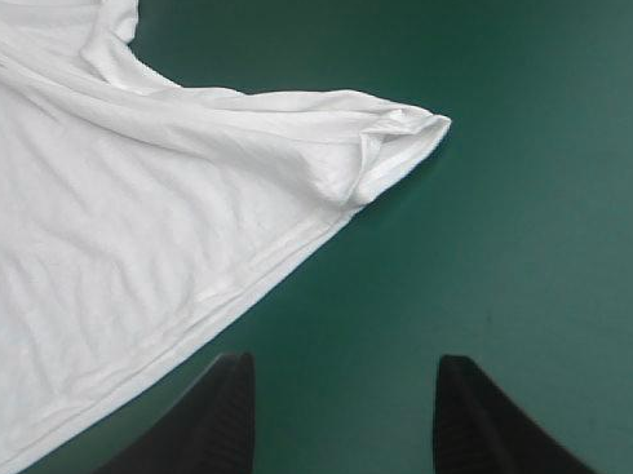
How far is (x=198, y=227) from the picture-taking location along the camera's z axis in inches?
17.05

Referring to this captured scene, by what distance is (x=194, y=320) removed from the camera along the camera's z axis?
409 mm

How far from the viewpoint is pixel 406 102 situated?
432 mm

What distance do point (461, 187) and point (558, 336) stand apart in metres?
0.107

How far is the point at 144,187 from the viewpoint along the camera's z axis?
0.455m

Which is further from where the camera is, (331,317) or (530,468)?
(331,317)

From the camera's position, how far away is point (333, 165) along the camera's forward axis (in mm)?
398

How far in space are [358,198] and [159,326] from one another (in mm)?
151

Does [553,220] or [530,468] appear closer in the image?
[530,468]

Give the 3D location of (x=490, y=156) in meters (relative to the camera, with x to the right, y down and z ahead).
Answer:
(0.111, -0.051, 0.404)

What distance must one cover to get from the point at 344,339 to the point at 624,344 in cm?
15.6

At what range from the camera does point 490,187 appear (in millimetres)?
397

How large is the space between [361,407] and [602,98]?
0.245m

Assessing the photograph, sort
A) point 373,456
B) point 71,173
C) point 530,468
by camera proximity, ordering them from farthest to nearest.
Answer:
1. point 71,173
2. point 373,456
3. point 530,468

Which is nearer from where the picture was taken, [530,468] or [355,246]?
[530,468]

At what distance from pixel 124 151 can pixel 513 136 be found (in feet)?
0.895

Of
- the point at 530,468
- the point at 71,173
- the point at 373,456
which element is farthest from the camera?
the point at 71,173

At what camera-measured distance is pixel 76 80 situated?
489 millimetres

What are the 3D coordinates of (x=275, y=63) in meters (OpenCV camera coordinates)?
(-0.030, -0.127, 0.469)

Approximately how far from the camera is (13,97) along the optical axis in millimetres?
511

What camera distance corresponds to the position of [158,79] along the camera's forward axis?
1.564 feet

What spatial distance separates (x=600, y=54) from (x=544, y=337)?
7.60 inches

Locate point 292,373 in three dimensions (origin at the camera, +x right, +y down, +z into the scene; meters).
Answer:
(-0.014, 0.082, 0.383)
